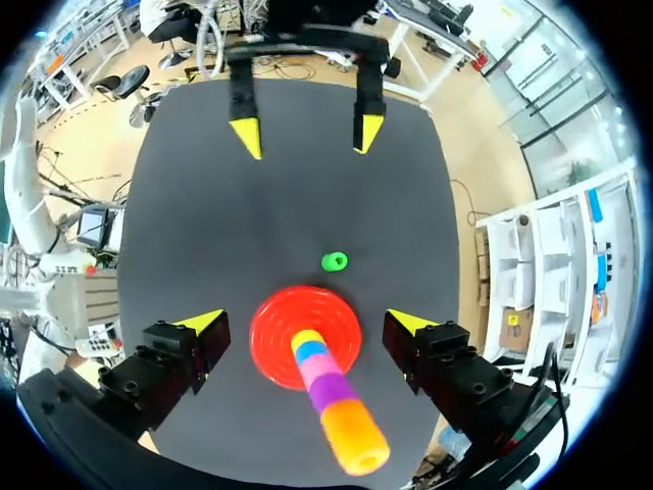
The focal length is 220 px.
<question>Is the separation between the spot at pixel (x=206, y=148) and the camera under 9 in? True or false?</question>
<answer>False.</answer>
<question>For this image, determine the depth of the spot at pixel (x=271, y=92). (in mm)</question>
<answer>370 mm.</answer>
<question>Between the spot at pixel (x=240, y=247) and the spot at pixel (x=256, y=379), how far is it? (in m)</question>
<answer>0.217 m.</answer>
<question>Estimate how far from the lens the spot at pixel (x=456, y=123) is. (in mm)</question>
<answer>1406 mm.</answer>
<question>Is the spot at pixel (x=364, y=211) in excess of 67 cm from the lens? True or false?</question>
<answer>False.</answer>
